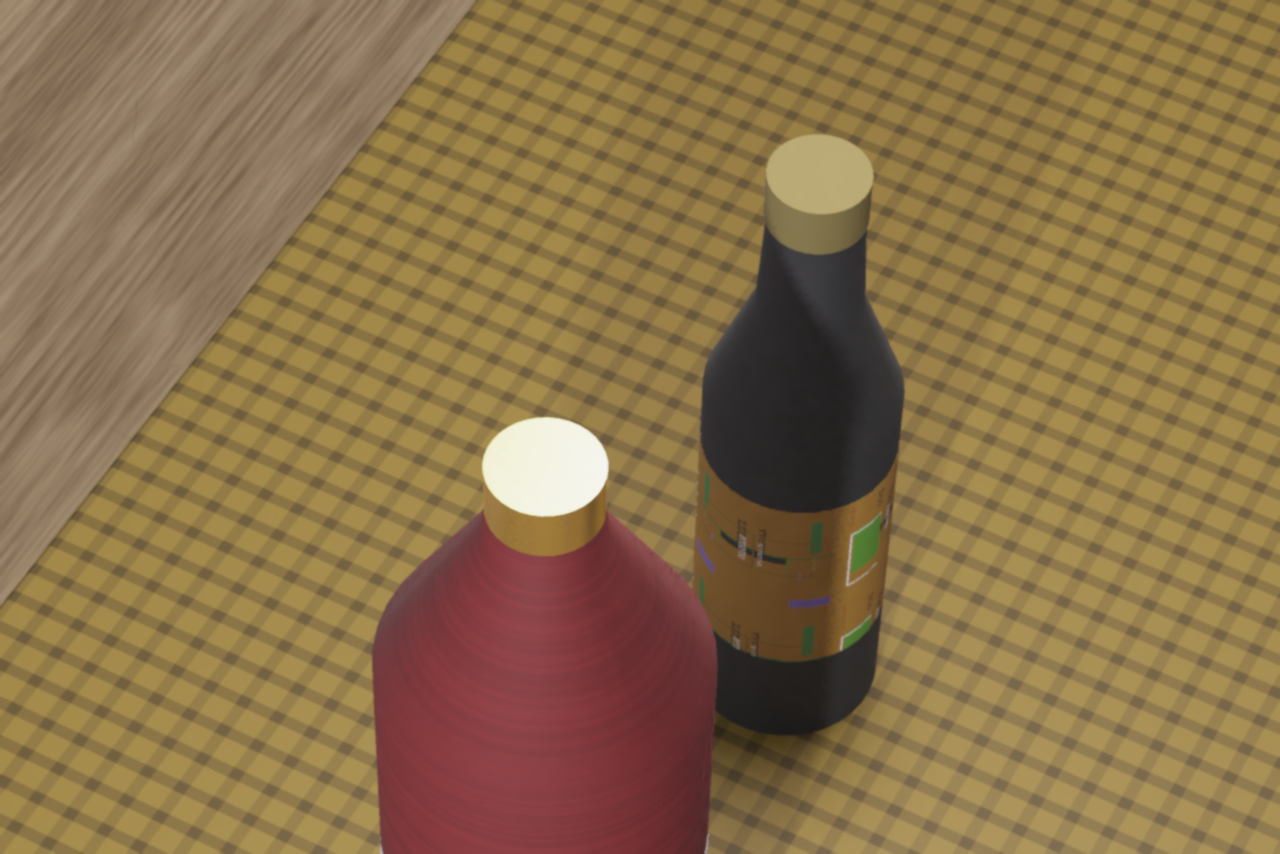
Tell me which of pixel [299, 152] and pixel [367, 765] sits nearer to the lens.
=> pixel [367, 765]
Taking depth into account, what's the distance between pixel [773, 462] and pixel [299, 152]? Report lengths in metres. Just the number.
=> 1.25
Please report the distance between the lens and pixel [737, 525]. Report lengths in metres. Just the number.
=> 1.30
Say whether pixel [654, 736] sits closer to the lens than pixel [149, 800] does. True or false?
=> true
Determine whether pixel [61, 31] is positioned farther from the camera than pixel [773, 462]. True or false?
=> true
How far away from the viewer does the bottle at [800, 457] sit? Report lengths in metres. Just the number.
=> 1.26
